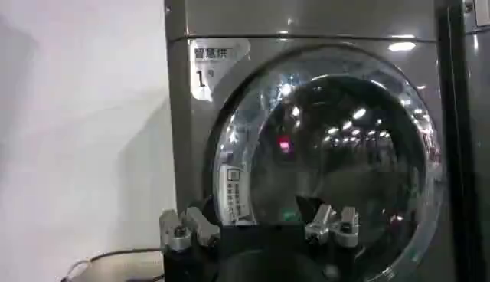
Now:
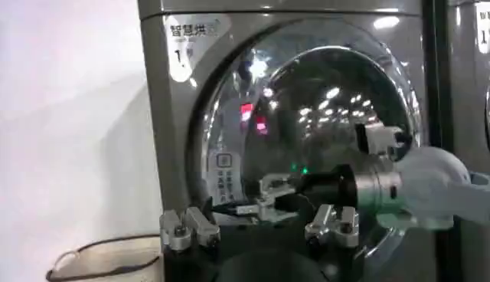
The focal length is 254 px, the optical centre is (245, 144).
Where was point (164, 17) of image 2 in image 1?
[188, 40]
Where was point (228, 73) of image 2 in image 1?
[246, 94]
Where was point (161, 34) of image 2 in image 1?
[185, 56]
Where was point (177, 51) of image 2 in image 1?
[199, 72]
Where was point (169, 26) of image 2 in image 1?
[193, 49]
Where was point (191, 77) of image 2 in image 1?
[212, 95]
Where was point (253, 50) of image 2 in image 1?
[272, 72]
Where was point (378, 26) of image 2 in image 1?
[393, 51]
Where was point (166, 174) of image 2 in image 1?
[183, 188]
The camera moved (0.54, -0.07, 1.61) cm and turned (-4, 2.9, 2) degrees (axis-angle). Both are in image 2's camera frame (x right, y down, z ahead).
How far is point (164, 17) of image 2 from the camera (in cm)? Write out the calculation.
Same point in image 1: (188, 40)
Lens distortion: small
With the camera's turn undone = (188, 40) rotated by (4, -2.9, -2) degrees = (168, 19)
Disparity in x = 168 - 164 = 4 px, too small to triangulate
Depth by eye ~ 47.0 cm
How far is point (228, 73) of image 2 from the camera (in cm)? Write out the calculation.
Same point in image 1: (246, 94)
Lens distortion: small
With the camera's turn undone = (246, 94) rotated by (4, -2.9, -2) degrees = (231, 75)
Disparity in x = 231 - 228 = 3 px, too small to triangulate
Depth by eye ~ 49.4 cm
